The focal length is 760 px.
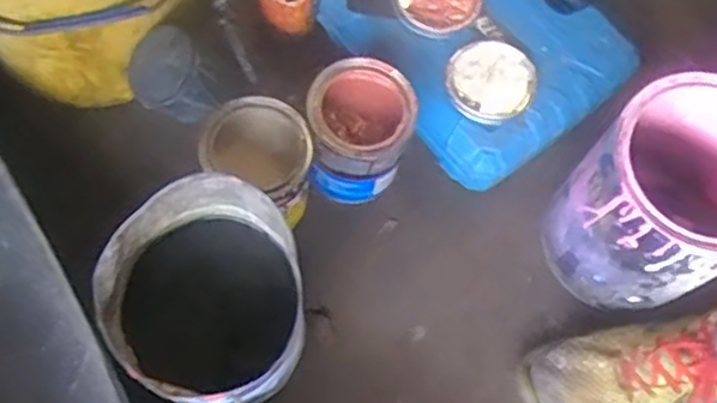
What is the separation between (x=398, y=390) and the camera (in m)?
0.739

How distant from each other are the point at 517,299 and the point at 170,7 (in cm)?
44.4

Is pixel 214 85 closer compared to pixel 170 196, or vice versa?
pixel 170 196

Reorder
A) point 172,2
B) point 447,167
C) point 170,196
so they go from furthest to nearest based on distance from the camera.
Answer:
point 447,167 → point 172,2 → point 170,196

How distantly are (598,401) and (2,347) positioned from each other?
0.556 metres

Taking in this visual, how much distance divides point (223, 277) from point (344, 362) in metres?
0.144

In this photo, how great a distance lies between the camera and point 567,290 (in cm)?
79.1

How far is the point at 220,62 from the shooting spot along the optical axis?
723 millimetres

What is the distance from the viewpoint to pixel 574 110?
795mm

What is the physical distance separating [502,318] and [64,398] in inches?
16.97

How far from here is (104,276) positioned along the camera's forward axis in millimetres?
564

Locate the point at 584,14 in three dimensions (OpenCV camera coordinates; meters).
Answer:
(0.239, -0.197, 0.829)

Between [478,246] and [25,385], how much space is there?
0.466 metres

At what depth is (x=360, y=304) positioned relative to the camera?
75.9 cm

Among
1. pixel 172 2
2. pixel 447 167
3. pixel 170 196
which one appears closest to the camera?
pixel 170 196

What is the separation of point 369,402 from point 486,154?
26.5 cm

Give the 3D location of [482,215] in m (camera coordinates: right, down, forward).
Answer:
(0.131, 0.015, 0.812)

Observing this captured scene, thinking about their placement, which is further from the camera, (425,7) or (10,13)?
(425,7)

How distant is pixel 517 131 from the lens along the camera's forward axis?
2.507 feet

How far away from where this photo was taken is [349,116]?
74.9 cm

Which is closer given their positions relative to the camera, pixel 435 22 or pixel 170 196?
pixel 170 196

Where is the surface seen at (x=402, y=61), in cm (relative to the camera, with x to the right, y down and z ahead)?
(4.3, -13.8, 76.8)

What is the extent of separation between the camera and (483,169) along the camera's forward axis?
29.89 inches
